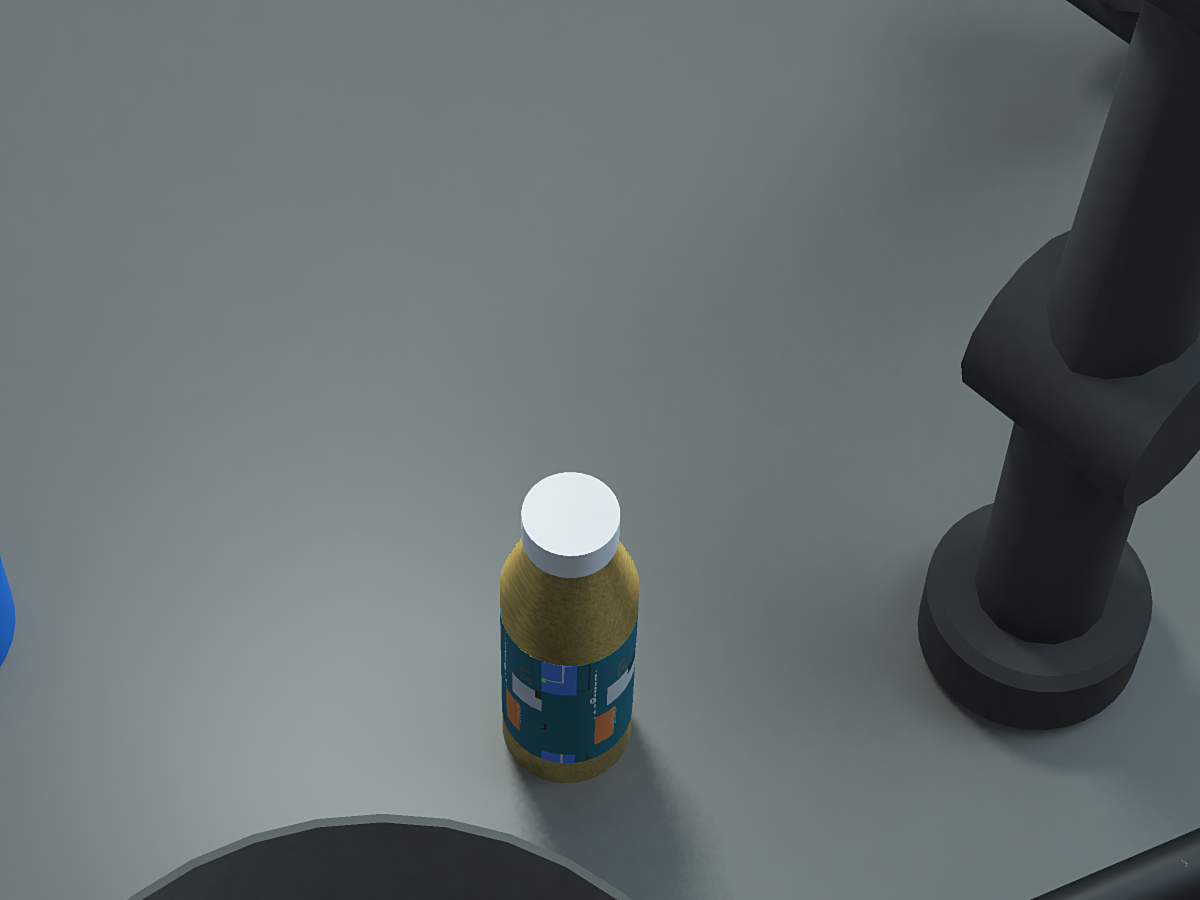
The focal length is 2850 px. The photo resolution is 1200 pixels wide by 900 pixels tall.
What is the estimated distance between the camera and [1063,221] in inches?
43.56

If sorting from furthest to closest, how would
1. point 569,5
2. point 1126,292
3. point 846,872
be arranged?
point 569,5 > point 846,872 > point 1126,292

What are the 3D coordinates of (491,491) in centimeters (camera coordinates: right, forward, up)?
(-3.9, 103.3, -1.5)

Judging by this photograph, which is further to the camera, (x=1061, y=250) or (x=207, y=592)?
(x=207, y=592)

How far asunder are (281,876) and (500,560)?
6.19 inches

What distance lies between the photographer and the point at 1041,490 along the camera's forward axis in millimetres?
891

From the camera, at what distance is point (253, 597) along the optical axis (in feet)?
3.302

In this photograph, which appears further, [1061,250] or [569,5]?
[569,5]

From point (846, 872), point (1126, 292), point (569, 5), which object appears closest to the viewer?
point (1126, 292)

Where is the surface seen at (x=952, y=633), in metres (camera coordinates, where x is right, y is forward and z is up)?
(0.119, 0.965, -0.062)

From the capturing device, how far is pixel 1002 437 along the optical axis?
3.446ft

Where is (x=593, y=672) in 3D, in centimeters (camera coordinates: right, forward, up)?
(-0.2, 90.7, -7.1)

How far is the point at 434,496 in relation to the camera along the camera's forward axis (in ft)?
3.383

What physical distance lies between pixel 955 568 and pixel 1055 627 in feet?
0.143

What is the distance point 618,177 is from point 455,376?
113mm

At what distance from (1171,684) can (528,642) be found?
0.243m

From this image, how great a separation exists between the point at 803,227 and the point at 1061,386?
274 millimetres

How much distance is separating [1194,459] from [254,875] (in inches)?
14.94

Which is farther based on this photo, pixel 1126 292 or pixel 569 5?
pixel 569 5

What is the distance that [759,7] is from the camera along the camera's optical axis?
1165 mm

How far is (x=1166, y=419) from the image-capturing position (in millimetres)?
828

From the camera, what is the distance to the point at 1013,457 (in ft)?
2.952

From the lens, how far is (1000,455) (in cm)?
104.6
